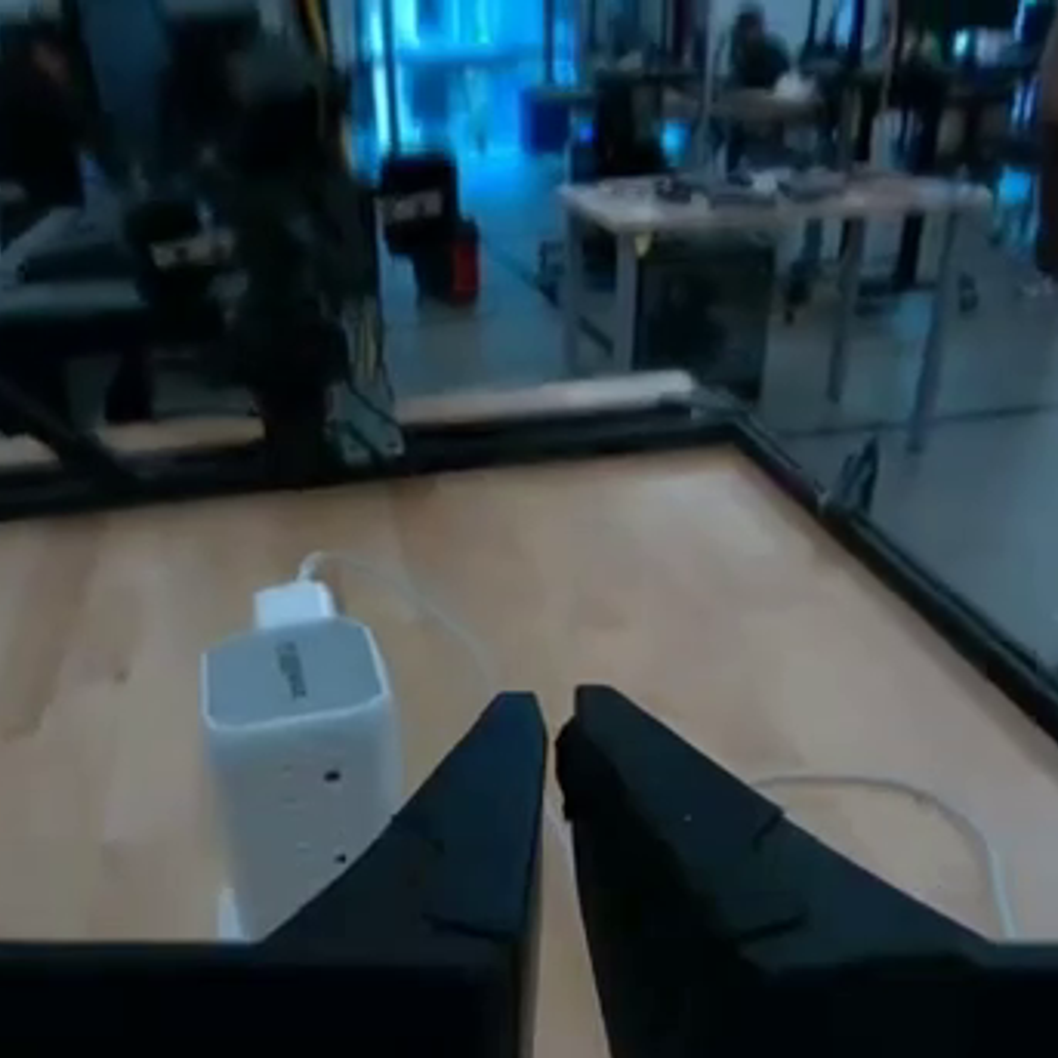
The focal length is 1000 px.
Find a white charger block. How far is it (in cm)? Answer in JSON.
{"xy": [303, 744], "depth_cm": 30.9}
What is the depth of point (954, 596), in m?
0.601
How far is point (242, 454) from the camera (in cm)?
83.0
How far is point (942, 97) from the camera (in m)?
4.226
